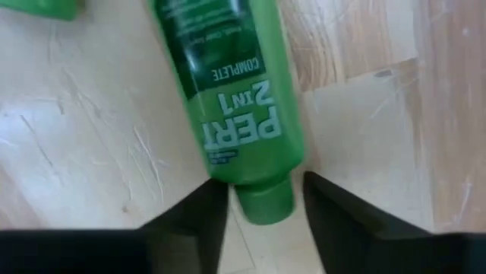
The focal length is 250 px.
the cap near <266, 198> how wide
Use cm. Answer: ~2.0 centimeters
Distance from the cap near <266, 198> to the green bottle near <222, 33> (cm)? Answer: ~5.5 centimeters
